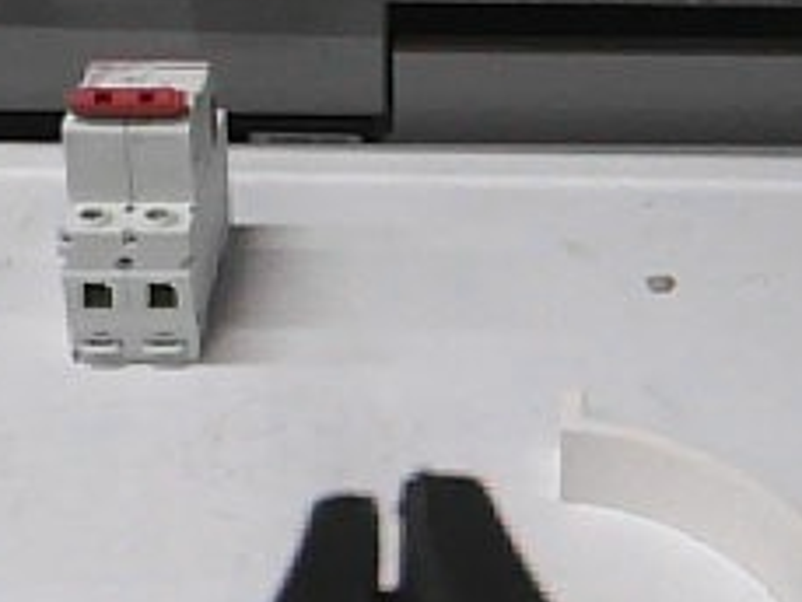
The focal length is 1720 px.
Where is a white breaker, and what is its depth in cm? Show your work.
Pixel: (145, 127)
Endpoints: (143, 64), (143, 362)
Apparent size = 362 − 64 = 298 px
True size ≈ 8.2 cm
Distance = focal length × true size / apparent size = 1720 × 8.2 / 298 = 47.3 cm
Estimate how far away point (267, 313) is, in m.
0.498
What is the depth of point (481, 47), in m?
0.587
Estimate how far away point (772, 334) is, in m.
0.486
